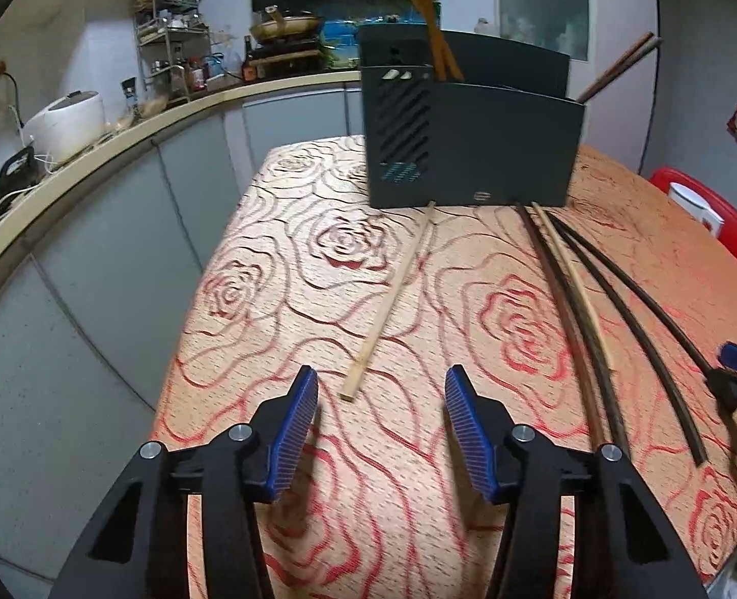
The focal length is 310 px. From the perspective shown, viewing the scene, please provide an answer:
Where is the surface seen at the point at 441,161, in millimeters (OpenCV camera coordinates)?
(62, -118, 245)

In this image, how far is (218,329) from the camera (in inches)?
7.02

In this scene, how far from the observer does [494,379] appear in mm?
141

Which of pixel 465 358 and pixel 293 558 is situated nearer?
pixel 293 558

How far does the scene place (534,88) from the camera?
22.5 centimetres

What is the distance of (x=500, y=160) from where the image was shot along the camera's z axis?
0.795ft

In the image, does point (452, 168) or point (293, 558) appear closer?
point (293, 558)

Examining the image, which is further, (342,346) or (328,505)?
(342,346)

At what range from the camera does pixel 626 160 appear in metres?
0.75

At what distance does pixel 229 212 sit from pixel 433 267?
103.1 centimetres

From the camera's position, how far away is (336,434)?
0.13 meters

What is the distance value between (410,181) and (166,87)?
1.29 meters

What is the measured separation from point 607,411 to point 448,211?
0.678 feet

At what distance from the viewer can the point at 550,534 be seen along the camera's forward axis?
3.9cm

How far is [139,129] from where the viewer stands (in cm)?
47.0

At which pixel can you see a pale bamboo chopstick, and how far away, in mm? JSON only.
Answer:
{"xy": [390, 305], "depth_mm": 184}

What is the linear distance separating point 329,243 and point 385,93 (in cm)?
12.6

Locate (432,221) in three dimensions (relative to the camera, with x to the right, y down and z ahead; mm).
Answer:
(53, -65, 254)
